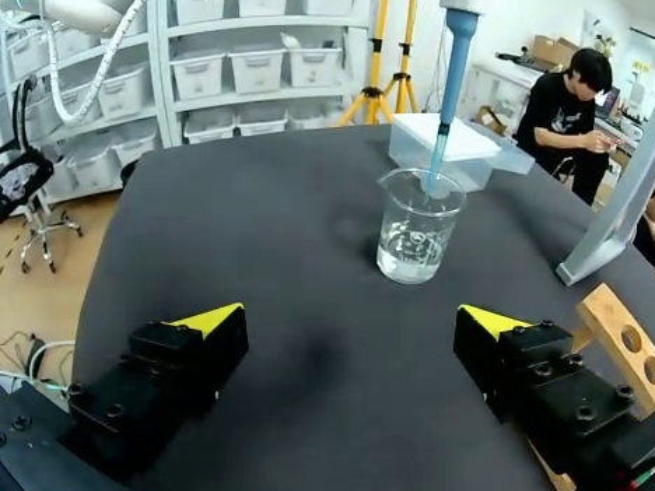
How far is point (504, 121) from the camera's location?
216.6 cm

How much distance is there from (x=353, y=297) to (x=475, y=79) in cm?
263.7

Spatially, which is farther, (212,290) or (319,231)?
(319,231)

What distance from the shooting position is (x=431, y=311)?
0.23 metres

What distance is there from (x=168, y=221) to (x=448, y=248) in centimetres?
30.4

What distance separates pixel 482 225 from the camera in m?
0.31

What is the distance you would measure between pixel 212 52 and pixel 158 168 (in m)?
1.46

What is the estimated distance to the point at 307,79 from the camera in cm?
144.8

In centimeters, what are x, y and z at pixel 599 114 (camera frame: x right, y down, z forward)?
(162.0, -72.0, 105.7)

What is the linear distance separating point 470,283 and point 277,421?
0.655 ft

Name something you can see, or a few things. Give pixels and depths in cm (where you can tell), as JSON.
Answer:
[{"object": "tip box", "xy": [458, 143], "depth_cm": 32.1}, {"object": "beaker", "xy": [416, 227]}, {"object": "wooden rack", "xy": [640, 356]}]

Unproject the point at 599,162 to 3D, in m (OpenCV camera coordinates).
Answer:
(1.243, -0.328, 0.881)

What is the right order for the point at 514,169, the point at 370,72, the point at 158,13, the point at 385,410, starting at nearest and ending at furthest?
the point at 385,410 < the point at 514,169 < the point at 158,13 < the point at 370,72

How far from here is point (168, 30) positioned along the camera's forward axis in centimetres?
102.1

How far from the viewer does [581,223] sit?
0.31 metres

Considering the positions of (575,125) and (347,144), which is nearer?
(347,144)

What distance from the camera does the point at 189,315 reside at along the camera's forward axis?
0.719ft

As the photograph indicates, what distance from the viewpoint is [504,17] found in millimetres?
1747
